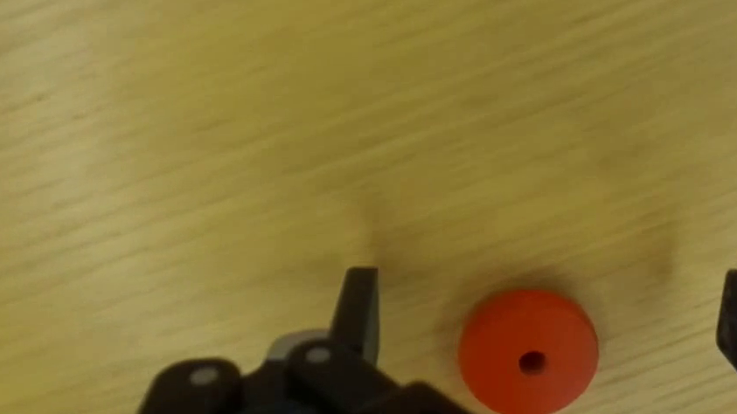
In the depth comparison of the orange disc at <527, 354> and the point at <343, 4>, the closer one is the point at <343, 4>.
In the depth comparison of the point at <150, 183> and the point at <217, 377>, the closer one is the point at <217, 377>.
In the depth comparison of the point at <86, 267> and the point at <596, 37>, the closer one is the point at <596, 37>.
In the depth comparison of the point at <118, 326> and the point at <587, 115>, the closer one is the point at <587, 115>.
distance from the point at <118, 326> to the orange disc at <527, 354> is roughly 11.1 cm
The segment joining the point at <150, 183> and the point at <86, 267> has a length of 3.0 cm.
